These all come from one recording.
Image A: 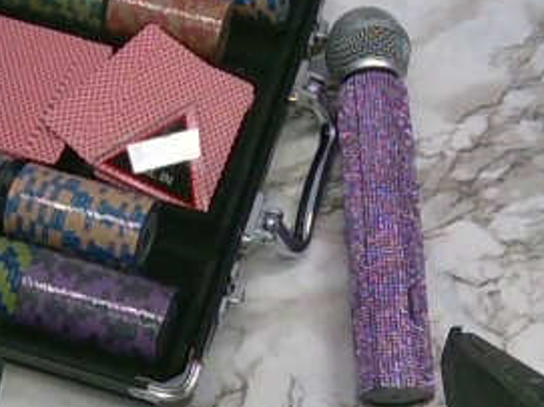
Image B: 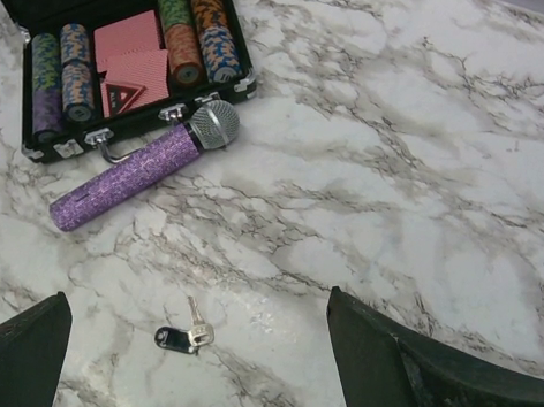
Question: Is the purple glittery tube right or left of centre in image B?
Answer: Left

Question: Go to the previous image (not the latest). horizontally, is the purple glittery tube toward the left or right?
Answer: Right

